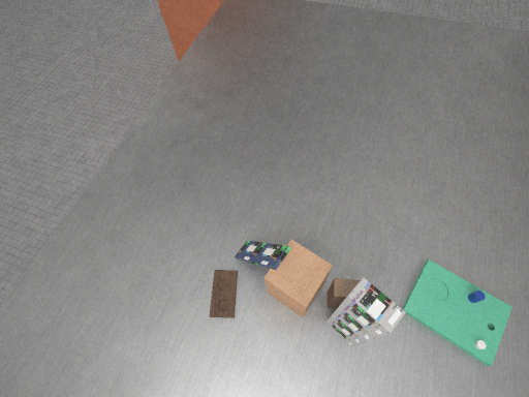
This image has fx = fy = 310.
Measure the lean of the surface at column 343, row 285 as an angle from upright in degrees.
90

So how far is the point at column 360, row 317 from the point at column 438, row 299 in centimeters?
24

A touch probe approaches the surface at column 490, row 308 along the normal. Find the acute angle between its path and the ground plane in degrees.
90

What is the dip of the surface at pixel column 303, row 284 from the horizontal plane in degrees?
0

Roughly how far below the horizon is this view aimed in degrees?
61

